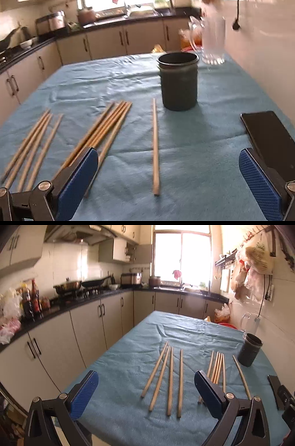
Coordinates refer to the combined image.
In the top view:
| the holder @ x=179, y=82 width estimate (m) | 0.072 |
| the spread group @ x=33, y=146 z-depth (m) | 0.267 |
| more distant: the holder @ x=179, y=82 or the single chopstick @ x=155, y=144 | holder |
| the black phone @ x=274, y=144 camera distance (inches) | 9.4 |
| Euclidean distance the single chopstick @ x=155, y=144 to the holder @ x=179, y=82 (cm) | 11.9 |
